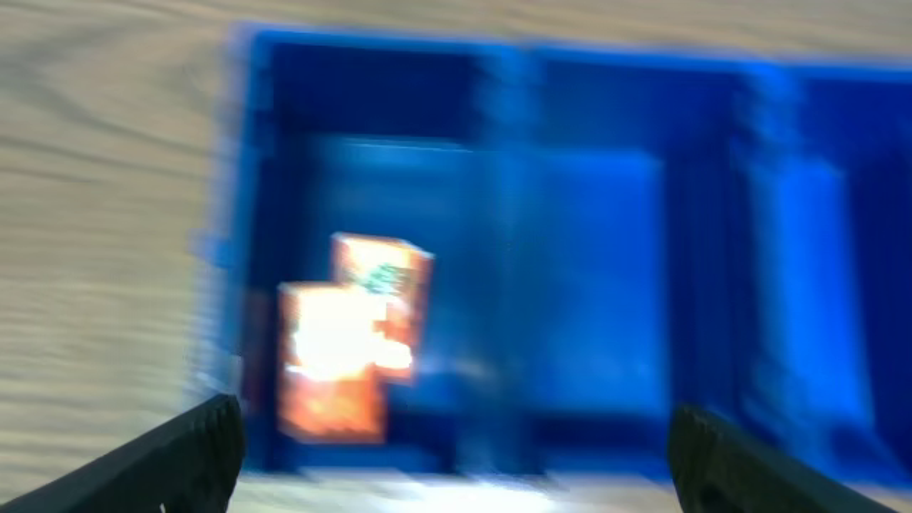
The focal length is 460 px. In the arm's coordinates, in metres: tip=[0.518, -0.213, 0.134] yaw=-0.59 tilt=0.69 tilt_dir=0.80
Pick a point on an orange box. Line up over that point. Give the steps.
Orange box: pixel (331, 394)
Going straight down, the gripper lands at: (424, 386)
Offset right in the picture ≈ -0.039 m
Offset up in the picture ≈ -0.002 m
Picture right, in the arm's axes = (cos(yaw), sin(yaw)) = (cos(-0.59), sin(-0.59)) = (0.831, -0.556)
Picture up, in the arm's axes = (-sin(yaw), cos(yaw)) = (0.556, 0.831)
Move = offset right * picture right + offset up * picture up = -0.039 * (0.831, -0.556) + (-0.002) * (0.556, 0.831) = (-0.034, 0.020) m
New position = tip + move = (0.518, -0.213) + (-0.034, 0.020) = (0.484, -0.193) m
Length of the move = sqrt((-0.034)^2 + 0.020^2) = 0.039 m
Lined up to begin with (within 0.02 m)? 0.039 >= 0.02, so no
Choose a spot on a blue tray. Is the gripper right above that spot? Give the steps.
Blue tray: pixel (653, 200)
Going straight down, the gripper lands at: (424, 386)
Offset right in the picture ≈ 0.119 m
Offset up in the picture ≈ 0.098 m
Picture right, in the arm's axes = (cos(yaw), sin(yaw)) = (cos(-0.59), sin(-0.59)) = (0.831, -0.556)
Picture up, in the arm's axes = (-sin(yaw), cos(yaw)) = (0.556, 0.831)
Move = offset right * picture right + offset up * picture up = 0.119 * (0.831, -0.556) + 0.098 * (0.556, 0.831) = (0.153, 0.015) m
New position = tip + move = (0.518, -0.213) + (0.153, 0.015) = (0.671, -0.198) m
Length of the move = sqrt(0.153^2 + 0.015^2) = 0.154 m
Lined up (within 0.02 m)? 0.154 >= 0.02, so no
